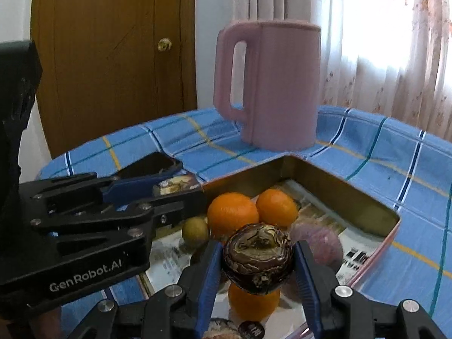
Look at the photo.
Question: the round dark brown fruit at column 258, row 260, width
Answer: About 1.4in.

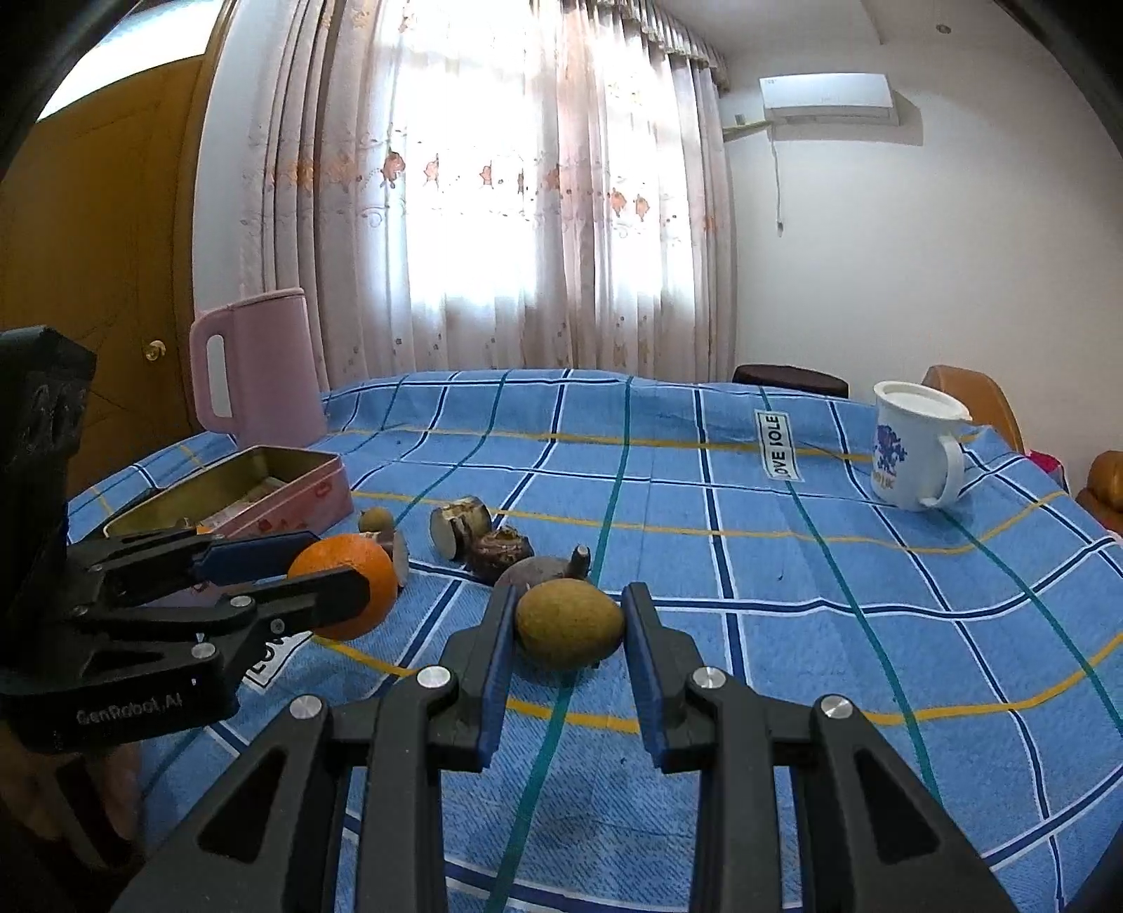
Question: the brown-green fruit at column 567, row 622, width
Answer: About 1.1in.

